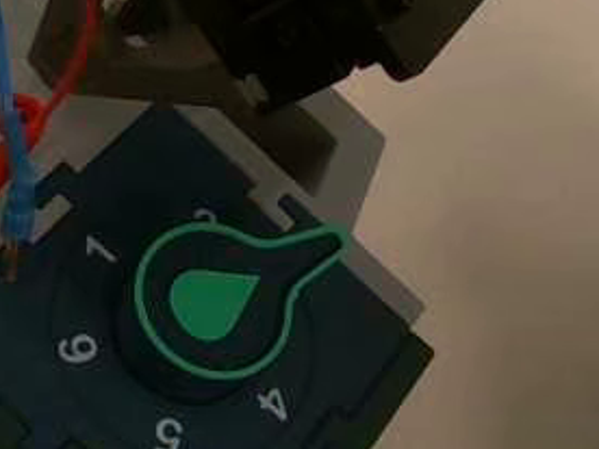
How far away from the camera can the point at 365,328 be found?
0.911ft

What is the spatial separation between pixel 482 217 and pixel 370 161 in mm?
128

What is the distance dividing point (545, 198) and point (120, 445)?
272 mm

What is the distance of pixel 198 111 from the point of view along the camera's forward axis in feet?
0.92

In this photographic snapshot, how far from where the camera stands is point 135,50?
0.719 ft

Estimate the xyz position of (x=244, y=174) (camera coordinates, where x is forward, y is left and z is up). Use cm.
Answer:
(27.8, 1.7, 1.4)

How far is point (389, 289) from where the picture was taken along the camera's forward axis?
28.9 centimetres

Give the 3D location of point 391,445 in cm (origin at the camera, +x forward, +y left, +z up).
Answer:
(35.7, -3.4, -8.4)

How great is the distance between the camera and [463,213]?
1.381ft

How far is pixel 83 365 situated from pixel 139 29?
8.3 cm

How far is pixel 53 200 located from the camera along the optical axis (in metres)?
0.25

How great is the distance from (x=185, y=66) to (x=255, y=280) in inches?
2.28

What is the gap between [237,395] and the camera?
0.25 meters

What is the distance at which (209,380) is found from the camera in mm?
227

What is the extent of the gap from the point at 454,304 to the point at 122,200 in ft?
0.60

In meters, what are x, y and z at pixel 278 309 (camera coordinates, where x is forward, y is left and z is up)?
(0.242, 0.006, -0.022)

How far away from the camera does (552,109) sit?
1.547ft
